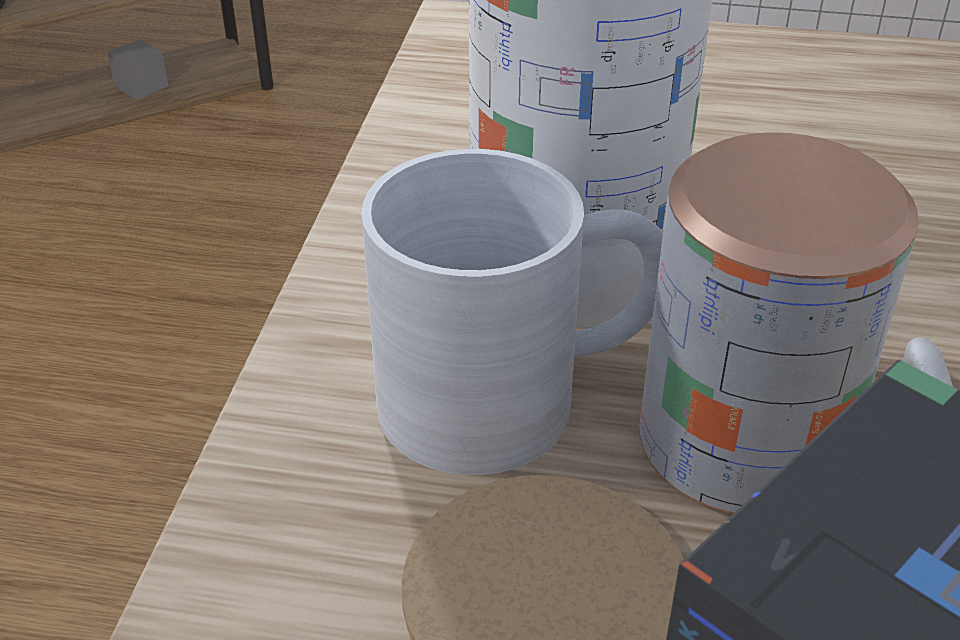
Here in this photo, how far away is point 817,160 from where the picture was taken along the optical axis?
1.206ft

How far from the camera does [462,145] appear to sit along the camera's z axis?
58.1 cm

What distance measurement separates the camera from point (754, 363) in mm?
353

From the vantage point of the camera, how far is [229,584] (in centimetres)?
37.9

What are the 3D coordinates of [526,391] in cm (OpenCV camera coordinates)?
(1.6, 2.4, 39.5)

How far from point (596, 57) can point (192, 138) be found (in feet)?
4.840

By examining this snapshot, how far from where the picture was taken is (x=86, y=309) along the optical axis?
1.474 metres

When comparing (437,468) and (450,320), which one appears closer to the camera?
(450,320)

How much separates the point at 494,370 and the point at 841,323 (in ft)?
0.358

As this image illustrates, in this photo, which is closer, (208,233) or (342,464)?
(342,464)

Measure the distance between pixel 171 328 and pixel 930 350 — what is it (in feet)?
3.747

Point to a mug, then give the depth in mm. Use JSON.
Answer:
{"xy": [489, 329], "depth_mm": 372}

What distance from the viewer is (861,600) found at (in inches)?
6.81

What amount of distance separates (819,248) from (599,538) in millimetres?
121

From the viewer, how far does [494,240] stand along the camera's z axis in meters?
0.434

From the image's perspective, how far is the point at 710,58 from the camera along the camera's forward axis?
0.650 m

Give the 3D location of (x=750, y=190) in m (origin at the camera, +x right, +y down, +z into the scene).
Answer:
(0.081, -0.039, 0.355)

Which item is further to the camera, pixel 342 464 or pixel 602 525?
pixel 342 464
